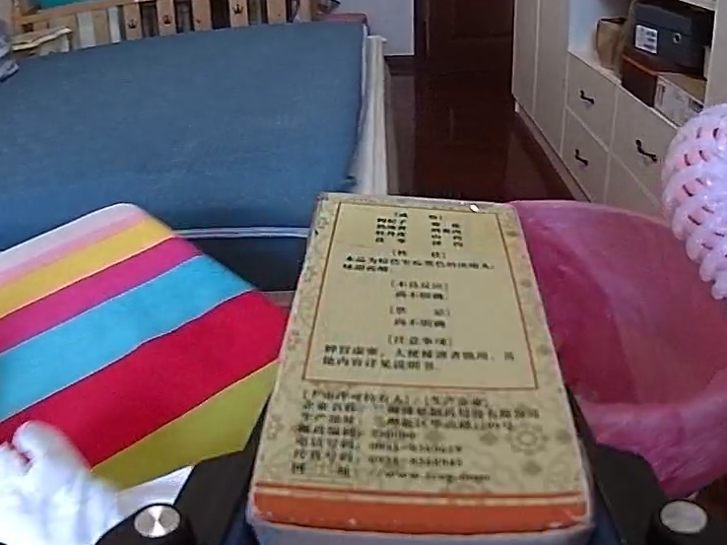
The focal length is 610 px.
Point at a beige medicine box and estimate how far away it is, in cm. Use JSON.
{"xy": [425, 357], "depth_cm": 10.5}
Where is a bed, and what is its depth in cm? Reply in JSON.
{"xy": [168, 130], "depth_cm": 105.8}
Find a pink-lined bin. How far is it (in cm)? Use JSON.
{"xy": [651, 357], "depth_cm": 43.1}
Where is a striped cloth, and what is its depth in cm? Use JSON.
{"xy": [50, 337], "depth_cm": 32.8}
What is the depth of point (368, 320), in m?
0.112
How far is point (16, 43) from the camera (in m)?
2.411
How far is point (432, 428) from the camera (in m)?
0.093
